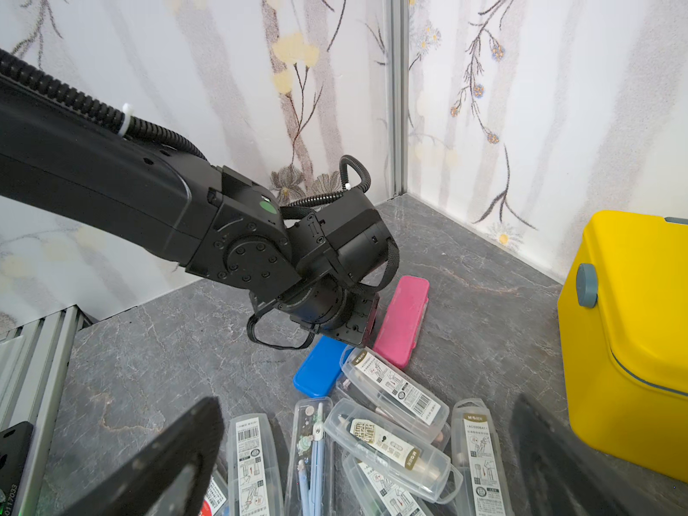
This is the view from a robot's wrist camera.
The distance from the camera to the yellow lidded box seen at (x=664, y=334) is 9 inches.
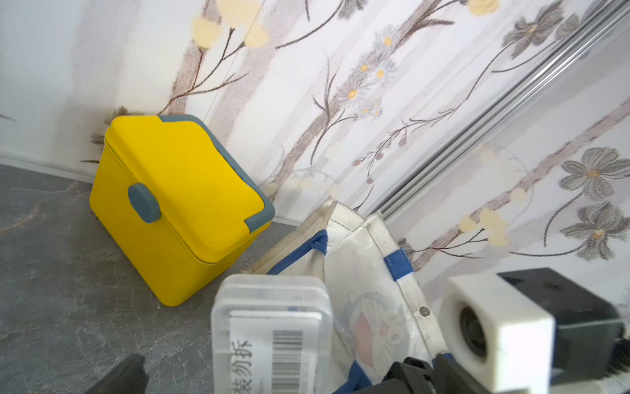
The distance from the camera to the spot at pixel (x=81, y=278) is 13 inches.
